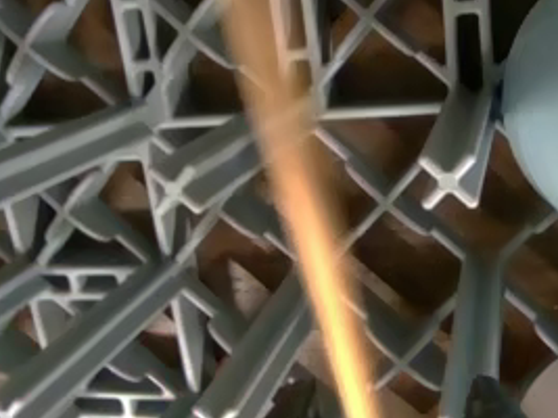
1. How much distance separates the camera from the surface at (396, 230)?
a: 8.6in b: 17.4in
a
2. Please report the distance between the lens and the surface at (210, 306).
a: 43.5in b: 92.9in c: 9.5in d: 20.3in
c
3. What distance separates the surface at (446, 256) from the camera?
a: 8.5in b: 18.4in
a
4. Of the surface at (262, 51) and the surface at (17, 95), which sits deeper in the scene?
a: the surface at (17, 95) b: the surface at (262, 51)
a
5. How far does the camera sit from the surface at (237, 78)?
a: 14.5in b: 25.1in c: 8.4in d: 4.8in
c
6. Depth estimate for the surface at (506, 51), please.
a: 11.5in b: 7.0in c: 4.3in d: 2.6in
b
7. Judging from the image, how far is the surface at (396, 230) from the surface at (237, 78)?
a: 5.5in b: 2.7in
b
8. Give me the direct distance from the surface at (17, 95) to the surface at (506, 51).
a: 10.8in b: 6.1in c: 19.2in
b
